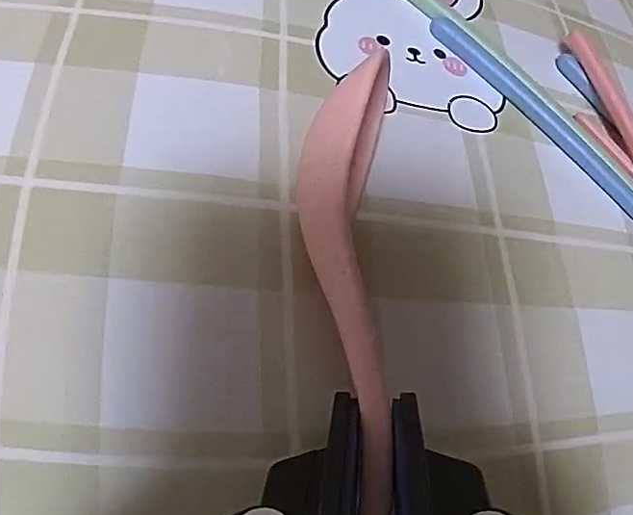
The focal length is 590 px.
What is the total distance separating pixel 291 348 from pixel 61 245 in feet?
0.193

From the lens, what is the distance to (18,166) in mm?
133

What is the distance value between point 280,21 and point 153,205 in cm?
8.0

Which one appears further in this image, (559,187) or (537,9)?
(537,9)

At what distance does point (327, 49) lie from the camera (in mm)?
181

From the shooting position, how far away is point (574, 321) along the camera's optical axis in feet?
0.542

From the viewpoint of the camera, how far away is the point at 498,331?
0.155 meters

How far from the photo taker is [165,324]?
129 mm

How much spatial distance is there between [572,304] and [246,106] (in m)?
0.113

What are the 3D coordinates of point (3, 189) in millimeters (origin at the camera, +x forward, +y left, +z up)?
(129, 76, 16)

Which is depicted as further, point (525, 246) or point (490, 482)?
point (525, 246)

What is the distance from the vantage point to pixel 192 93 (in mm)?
158

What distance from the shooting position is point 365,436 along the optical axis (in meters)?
0.117

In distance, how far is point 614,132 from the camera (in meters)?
0.214

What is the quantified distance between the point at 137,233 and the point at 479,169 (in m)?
0.105

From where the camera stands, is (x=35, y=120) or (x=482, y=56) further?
(x=482, y=56)

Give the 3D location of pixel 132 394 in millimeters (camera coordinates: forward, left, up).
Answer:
(120, 40, -29)

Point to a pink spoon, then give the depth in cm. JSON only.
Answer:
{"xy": [335, 194], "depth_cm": 12.4}
